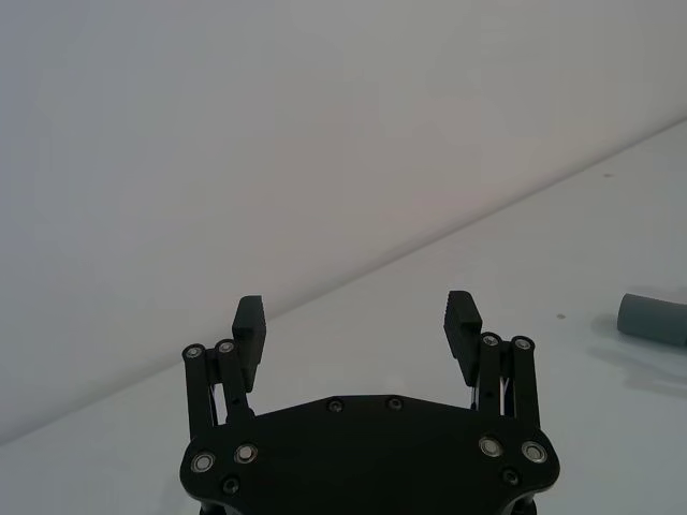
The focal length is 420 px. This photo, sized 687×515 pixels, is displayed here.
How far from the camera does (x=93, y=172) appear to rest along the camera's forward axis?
1.159ft

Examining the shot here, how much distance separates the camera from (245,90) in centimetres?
38.9

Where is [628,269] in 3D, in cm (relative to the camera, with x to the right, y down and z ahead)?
(26.5, 1.0, 38.8)

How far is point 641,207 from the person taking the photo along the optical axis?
479mm

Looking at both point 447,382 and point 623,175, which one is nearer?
point 447,382

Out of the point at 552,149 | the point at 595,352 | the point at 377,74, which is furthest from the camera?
the point at 552,149

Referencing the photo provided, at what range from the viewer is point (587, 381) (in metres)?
0.299

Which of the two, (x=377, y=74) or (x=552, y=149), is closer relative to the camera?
(x=377, y=74)

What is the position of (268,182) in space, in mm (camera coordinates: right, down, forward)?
(-76, -78, 434)

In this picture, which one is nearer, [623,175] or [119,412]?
[119,412]

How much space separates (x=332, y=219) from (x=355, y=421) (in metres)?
0.391

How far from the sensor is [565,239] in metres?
0.462

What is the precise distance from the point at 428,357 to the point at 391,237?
207 mm

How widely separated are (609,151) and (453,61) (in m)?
0.348

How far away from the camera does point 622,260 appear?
40.3 cm

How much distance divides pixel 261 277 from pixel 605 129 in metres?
0.566

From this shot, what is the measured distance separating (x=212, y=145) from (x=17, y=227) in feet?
0.564

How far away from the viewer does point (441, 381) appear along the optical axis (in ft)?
1.107

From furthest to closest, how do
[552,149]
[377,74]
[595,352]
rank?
1. [552,149]
2. [377,74]
3. [595,352]

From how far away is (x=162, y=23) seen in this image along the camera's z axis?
1.111 feet

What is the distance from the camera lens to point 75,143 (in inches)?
13.34

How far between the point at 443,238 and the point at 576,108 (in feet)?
0.933

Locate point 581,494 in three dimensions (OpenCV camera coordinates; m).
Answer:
(0.134, 0.132, 0.235)
